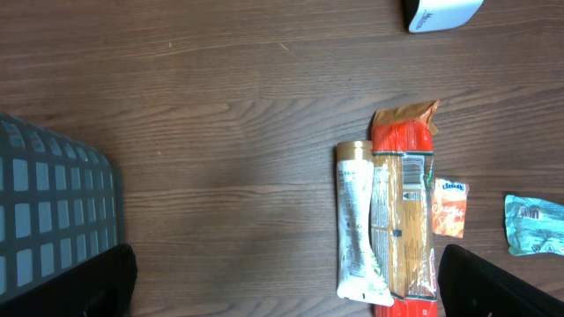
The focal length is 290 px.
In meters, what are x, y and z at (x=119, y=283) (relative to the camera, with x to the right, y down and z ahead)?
(-0.049, 0.038, 0.086)

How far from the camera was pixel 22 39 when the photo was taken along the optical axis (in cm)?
43.6

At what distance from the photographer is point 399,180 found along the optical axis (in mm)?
368

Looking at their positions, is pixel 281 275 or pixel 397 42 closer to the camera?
pixel 281 275

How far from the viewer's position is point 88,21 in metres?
0.438

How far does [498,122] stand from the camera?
41.9cm

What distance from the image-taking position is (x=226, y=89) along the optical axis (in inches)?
16.78

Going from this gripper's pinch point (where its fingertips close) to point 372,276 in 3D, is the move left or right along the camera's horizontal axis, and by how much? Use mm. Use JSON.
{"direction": "right", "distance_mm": 112}

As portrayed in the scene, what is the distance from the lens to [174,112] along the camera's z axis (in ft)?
1.390

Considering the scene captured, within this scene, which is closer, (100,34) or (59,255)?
(59,255)

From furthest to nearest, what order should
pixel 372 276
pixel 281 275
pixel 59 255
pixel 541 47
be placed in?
1. pixel 541 47
2. pixel 281 275
3. pixel 372 276
4. pixel 59 255

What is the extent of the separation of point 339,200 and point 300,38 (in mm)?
249

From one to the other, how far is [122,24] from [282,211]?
0.376 meters

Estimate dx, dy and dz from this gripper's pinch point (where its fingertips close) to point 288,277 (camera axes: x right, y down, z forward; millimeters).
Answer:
(9, 133, 306)

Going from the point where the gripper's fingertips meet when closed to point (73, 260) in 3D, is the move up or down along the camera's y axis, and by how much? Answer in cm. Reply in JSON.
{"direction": "down", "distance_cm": 6.5}

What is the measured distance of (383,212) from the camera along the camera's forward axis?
37.2 cm

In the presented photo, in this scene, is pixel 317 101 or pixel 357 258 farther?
pixel 317 101

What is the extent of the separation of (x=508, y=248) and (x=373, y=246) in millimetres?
205

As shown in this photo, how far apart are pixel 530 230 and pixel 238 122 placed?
432mm

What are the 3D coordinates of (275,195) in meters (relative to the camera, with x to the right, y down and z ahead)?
(-0.011, 0.052, 0.411)

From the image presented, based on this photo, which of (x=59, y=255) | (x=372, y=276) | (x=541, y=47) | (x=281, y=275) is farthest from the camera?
(x=541, y=47)

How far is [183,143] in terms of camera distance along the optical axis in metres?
0.419

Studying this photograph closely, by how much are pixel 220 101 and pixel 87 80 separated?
0.206 metres

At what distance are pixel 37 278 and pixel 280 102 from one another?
33.0 cm

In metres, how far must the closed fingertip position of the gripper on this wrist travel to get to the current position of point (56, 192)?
0.270

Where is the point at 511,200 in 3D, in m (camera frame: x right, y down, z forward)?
(0.327, 0.058, 0.405)

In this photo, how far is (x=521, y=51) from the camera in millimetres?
429
